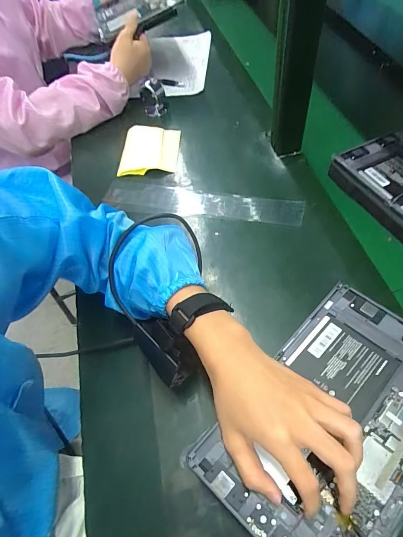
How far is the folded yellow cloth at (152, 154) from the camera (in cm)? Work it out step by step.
Edge pixels: (122, 151), (179, 151)
Physical span ≈ 10.2 cm
Apparent span = 179 - 122 = 57 px
Focal length ≈ 310 px
Distance from the camera = focal length · physical span / apparent span = 310 · 10.2 / 57 = 55.5 cm
